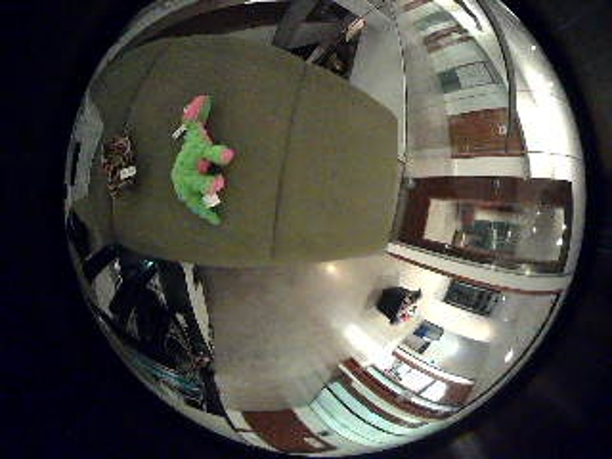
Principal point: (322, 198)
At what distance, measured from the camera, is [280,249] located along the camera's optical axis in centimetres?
41.3

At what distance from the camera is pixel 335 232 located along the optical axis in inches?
20.31

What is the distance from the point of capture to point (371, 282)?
1.37m

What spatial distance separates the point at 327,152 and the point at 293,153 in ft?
0.40

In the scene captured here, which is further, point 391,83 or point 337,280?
point 391,83

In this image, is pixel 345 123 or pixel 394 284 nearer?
pixel 345 123

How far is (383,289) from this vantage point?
150.8 centimetres

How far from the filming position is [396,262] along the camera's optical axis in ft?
5.21

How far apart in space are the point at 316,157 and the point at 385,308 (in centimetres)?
189.5

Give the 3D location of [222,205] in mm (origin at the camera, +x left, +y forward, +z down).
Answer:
(262, 324, 25)

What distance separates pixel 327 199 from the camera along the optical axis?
1.600 feet

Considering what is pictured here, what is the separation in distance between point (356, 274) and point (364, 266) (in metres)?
0.11

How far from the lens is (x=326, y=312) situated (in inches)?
42.84

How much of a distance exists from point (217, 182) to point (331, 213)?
362 mm

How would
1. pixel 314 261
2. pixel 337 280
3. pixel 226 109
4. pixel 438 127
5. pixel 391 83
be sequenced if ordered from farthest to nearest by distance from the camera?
pixel 391 83 → pixel 438 127 → pixel 337 280 → pixel 314 261 → pixel 226 109

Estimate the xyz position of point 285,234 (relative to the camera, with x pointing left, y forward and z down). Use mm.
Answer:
(114, 420, 116)

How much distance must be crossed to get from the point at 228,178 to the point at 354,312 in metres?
1.75

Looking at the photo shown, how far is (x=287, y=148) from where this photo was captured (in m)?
0.40

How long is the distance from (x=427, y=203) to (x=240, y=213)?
66.33 inches

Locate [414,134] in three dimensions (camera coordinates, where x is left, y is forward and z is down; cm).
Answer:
(-115.6, 154.8, -78.1)

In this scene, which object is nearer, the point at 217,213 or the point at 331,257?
the point at 217,213

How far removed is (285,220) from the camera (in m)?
0.42

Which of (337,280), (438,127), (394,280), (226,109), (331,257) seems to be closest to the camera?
(226,109)
